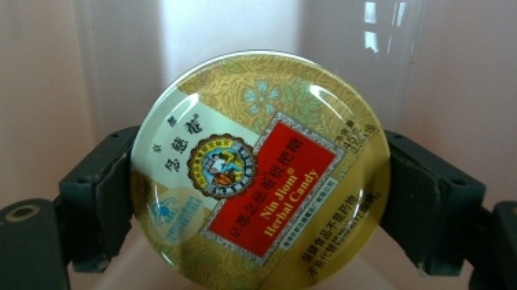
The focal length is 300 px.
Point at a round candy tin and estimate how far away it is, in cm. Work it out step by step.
Location: (260, 173)
Edge pixels: (132, 170), (388, 170)
Size in pixels = 388 - 132 = 256 px
Real size ≈ 6.1 cm
Depth = focal length · real size / size in pixels = 300 · 6.1 / 256 = 7.1 cm
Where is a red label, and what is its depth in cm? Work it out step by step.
Location: (252, 217)
Edge pixels: (237, 244), (307, 138)
Size in pixels = √((307 - 237)² + (244 - 138)²) = 127 px
Real size ≈ 3.1 cm
Depth = focal length · real size / size in pixels = 300 · 3.1 / 127 = 7.3 cm
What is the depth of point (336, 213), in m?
0.072
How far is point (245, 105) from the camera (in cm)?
6.5
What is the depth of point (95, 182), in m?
0.062
